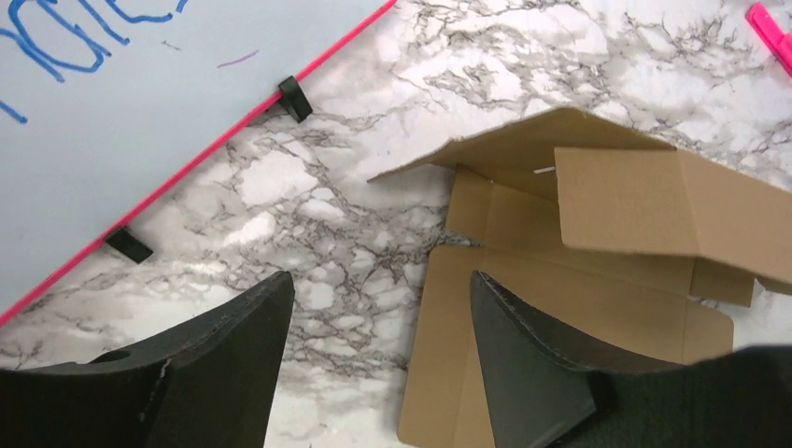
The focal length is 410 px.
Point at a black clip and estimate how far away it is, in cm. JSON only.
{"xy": [295, 103], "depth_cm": 29.5}
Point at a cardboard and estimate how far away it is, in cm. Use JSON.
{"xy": [619, 228], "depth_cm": 18.3}
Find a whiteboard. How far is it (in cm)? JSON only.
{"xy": [135, 75], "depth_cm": 22.3}
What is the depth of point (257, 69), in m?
0.272
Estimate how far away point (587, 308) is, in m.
0.389
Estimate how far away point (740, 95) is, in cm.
48.2
